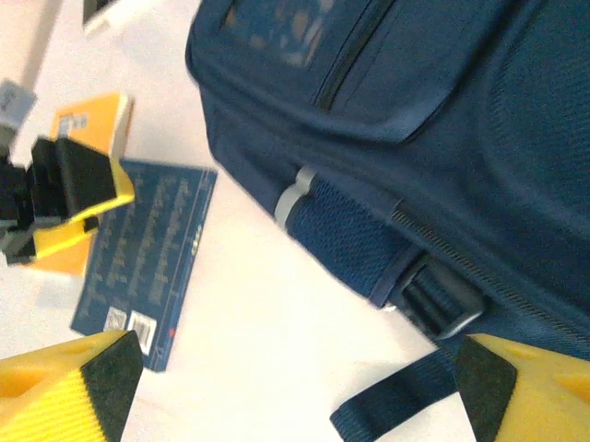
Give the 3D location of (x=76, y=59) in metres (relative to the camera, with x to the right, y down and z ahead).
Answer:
(-0.302, -0.226, 0.503)

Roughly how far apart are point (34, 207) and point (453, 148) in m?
0.25

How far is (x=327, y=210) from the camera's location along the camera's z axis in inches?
8.03

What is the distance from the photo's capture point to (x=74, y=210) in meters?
0.24

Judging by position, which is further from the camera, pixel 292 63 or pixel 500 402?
pixel 292 63

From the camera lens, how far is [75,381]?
0.07 metres

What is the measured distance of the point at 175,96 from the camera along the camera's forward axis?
1.258 ft

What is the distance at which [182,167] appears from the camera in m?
0.34

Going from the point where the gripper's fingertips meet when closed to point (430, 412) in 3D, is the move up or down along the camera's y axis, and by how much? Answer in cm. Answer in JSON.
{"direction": "down", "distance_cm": 7.9}

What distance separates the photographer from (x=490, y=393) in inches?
3.11

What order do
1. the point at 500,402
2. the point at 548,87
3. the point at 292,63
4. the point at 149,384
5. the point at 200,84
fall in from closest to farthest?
the point at 500,402
the point at 548,87
the point at 292,63
the point at 200,84
the point at 149,384

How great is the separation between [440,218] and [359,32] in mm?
89

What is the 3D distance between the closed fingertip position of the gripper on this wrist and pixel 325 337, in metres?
0.17

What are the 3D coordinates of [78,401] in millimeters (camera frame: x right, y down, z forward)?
(-42, 36, 70)

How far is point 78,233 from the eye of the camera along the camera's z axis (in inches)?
13.38

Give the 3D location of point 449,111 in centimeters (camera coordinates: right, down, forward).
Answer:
(6.1, -4.2, 13.9)

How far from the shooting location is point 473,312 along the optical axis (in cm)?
14.7

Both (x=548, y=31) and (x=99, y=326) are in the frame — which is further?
(x=99, y=326)

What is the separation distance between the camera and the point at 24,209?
9.54 inches

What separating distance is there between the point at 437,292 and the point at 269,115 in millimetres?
119

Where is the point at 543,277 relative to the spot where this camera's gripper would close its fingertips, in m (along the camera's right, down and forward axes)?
(0.082, -0.015, 0.026)

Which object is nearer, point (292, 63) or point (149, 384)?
point (292, 63)

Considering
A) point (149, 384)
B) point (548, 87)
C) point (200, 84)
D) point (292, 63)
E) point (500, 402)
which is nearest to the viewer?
point (500, 402)

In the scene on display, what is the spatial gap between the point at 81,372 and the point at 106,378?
1.0cm

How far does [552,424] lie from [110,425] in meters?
0.09

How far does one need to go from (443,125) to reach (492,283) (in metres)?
0.06

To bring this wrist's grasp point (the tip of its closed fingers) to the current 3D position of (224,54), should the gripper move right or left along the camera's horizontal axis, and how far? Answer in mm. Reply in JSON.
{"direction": "left", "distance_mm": 40}
